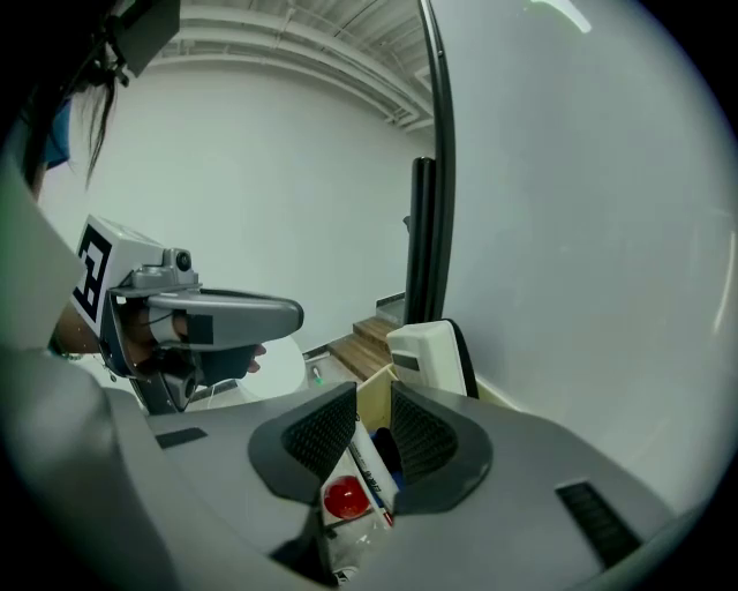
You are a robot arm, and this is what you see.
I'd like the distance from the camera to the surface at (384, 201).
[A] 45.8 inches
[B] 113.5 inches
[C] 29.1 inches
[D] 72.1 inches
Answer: D
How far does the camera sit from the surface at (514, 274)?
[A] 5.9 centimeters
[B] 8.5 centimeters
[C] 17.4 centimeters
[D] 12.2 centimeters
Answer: B
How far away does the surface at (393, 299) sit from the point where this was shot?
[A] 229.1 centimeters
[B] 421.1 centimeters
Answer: A
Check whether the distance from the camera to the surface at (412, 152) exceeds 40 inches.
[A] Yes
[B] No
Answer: A
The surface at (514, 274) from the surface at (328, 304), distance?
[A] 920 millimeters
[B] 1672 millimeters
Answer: B
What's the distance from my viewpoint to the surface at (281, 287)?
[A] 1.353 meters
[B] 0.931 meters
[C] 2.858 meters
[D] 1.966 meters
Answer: A
